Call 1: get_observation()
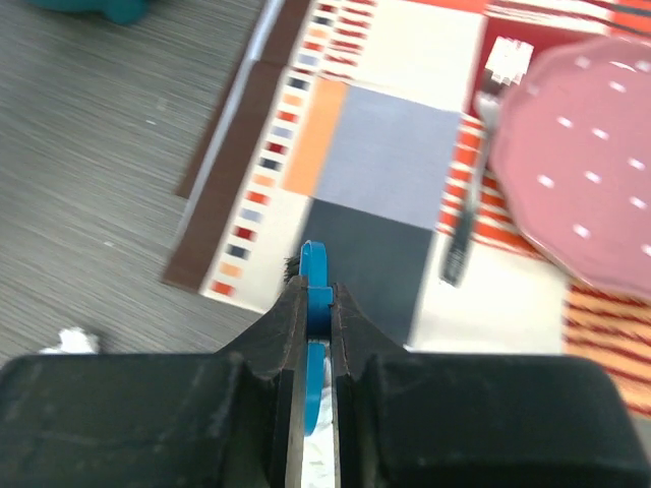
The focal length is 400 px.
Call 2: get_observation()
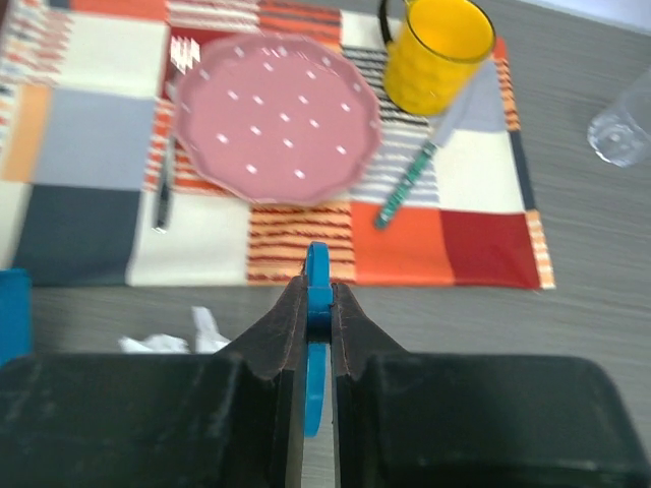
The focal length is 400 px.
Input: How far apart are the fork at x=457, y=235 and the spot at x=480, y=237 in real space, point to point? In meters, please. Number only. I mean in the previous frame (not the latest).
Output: 0.016
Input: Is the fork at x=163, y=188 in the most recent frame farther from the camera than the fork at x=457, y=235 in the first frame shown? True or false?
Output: True
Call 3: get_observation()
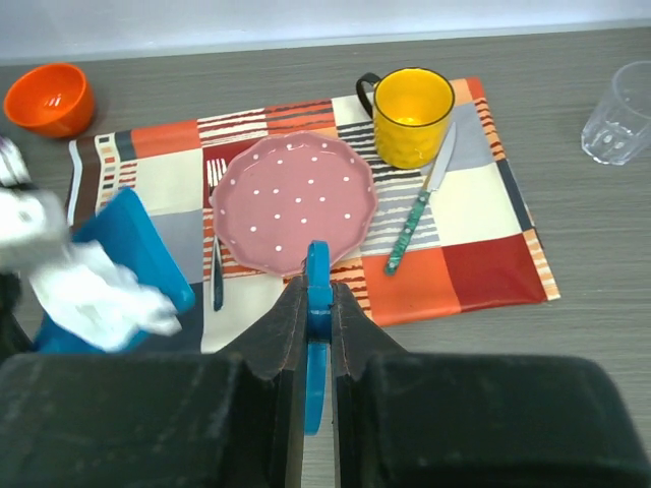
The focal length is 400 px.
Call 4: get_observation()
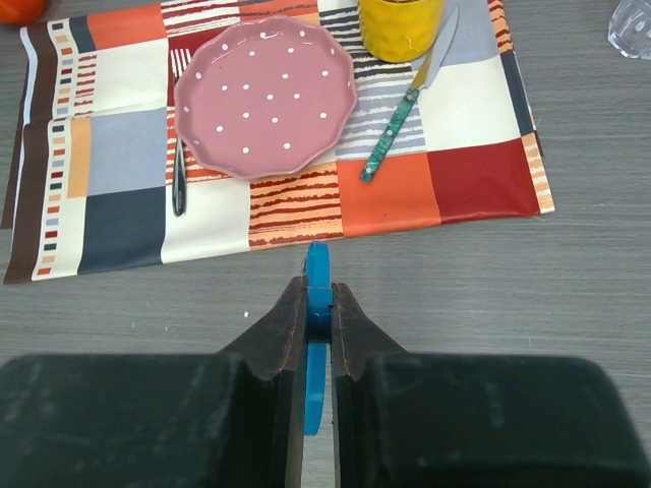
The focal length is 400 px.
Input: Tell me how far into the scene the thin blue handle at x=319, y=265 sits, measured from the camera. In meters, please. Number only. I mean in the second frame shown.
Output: 0.141
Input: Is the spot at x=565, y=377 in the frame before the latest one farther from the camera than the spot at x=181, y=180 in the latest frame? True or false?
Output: False
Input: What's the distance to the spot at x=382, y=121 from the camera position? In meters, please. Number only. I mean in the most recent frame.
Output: 0.410
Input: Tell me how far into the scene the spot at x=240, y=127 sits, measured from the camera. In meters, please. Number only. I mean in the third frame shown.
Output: 0.534
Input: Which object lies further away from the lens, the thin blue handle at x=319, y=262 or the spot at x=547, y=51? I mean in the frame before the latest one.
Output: spot at x=547, y=51
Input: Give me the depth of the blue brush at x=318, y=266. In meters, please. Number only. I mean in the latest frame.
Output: 0.143
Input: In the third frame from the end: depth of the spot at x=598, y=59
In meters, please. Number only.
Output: 0.520
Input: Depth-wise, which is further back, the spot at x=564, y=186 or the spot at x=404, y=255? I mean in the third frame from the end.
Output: spot at x=564, y=186
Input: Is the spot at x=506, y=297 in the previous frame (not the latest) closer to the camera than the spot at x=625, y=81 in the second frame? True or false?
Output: True
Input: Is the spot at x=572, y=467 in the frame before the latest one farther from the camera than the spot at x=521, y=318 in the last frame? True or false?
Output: False
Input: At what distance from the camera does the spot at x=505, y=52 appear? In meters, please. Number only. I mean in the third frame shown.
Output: 0.566
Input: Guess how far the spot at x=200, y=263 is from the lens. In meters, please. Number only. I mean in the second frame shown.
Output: 0.329
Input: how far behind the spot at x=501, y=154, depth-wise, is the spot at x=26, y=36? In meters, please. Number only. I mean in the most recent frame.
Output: 0.096
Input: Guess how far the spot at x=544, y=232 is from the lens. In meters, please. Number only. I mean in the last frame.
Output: 0.367
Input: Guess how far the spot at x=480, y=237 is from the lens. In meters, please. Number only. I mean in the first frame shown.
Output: 0.272
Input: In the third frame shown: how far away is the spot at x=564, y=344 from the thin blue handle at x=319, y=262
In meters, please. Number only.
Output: 0.365
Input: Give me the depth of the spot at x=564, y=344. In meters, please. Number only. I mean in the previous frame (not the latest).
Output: 0.397
